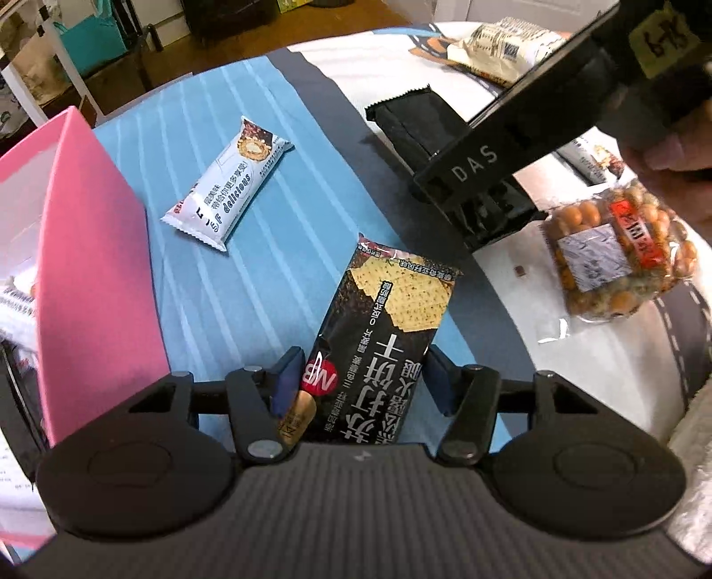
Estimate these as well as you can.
Please identify which of the spot at pixel 235,516 and the black cracker packet at 392,312 is nearest the camera.
Answer: The spot at pixel 235,516.
Compare the depth of the spot at pixel 296,267 and the open pink box at 98,250. Which is farther?
Answer: The spot at pixel 296,267.
I'm wondering how far the black cracker packet at 392,312 is from the open pink box at 98,250. In cm, please.
Answer: 14.5 centimetres.
Where along the depth axis is the spot at pixel 612,253, counting from the camera, in cm?
Answer: 17.6 centimetres.
What is the distance between the camera and the spot at pixel 567,343, in cm?
Answer: 17.1 centimetres.
Can you tell how far the spot at pixel 409,70 is from the camera, in cm?
Answer: 26.7 centimetres.
Please estimate how far the spot at pixel 235,516 lies from the spot at pixel 379,292. In cm, please.
Answer: 12.2 centimetres.
